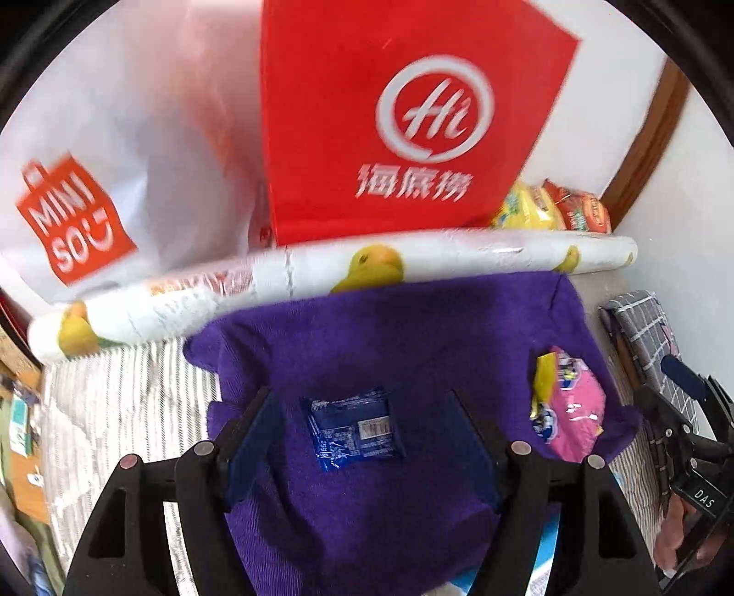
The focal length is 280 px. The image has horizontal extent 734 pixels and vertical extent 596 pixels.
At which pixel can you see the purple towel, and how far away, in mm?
(413, 330), 226 mm

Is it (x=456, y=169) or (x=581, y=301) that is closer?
(x=456, y=169)

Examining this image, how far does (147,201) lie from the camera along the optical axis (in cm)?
11.9

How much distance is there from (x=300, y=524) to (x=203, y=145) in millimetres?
249

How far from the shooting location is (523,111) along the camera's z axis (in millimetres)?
145

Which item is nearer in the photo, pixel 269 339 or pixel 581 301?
pixel 269 339

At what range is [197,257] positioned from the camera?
17.9 centimetres

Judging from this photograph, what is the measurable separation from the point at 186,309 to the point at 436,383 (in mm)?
189

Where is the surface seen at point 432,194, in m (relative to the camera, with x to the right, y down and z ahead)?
(0.058, -0.103, 0.212)

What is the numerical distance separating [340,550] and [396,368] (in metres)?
0.139

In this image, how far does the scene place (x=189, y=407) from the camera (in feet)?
0.574

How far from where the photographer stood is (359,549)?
5.31 inches

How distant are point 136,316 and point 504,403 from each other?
0.291m

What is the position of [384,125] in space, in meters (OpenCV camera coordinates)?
(0.014, -0.124, 0.150)

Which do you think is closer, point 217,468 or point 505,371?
point 217,468

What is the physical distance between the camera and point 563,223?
337 millimetres

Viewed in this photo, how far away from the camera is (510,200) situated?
28.9 cm

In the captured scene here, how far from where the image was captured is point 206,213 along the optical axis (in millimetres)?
167
